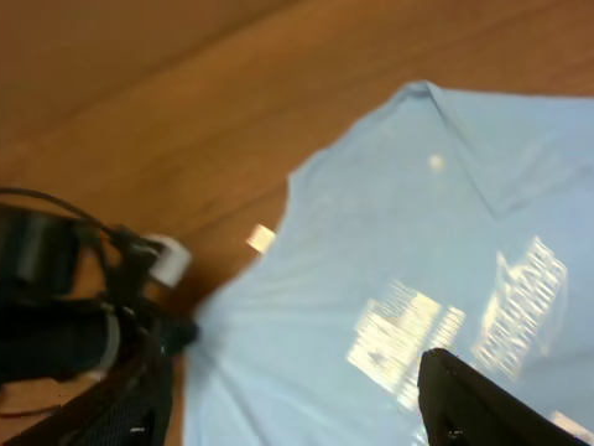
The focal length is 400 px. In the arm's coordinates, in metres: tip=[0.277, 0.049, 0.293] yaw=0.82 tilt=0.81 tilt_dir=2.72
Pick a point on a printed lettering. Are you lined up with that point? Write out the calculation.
Printed lettering: at (397, 335)
Where the gripper would land if lowered straight down: (403, 362)
Error right in the image ≈ -0.003 m
Error up in the image ≈ 0.024 m
Image right, in the arm's axes = (cos(yaw), sin(yaw)) = (cos(0.82), sin(0.82)) = (0.682, 0.731)
Image up, in the arm's axes = (-sin(yaw), cos(yaw)) = (-0.731, 0.682)
Move = error right × image right + error up × image up = -0.003 × (0.682, 0.731) + 0.024 × (-0.731, 0.682) = (-0.020, 0.014) m
Target = tip + move = (0.277, 0.049) + (-0.020, 0.014) = (0.257, 0.063) m
Length of the move = √((-0.020)² + 0.014²) = 0.024 m
Lined up (within 0.02 m)? 0.024 ≥ 0.02, so no
